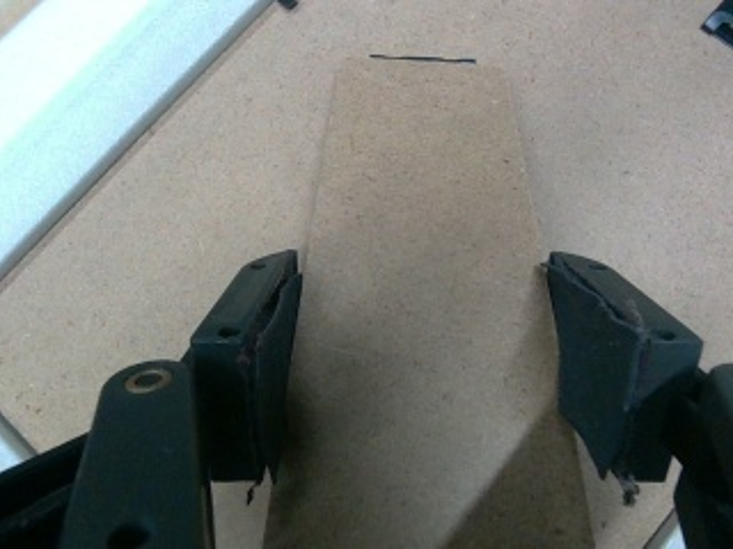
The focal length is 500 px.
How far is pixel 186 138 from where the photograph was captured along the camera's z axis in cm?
12.0

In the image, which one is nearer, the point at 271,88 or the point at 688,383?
the point at 688,383

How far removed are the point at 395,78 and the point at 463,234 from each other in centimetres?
4.1

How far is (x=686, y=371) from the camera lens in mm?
64

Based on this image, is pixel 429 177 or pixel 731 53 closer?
pixel 429 177

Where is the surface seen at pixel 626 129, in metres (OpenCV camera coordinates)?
(0.061, -0.034, 0.115)

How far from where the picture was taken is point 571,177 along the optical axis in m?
0.113

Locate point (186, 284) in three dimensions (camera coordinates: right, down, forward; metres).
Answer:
(-0.040, 0.002, 0.111)

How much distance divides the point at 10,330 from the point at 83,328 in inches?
0.69

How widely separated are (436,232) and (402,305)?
1.6 centimetres

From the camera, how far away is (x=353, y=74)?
0.363 feet

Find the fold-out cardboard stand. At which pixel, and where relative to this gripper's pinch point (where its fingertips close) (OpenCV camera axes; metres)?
(411,229), offset (-0.003, -0.016, -0.019)

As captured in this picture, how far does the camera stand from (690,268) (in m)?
0.106

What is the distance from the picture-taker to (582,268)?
0.083m

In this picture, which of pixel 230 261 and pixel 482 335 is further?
pixel 230 261

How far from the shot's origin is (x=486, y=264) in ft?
0.298

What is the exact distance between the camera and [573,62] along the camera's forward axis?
12.1 cm
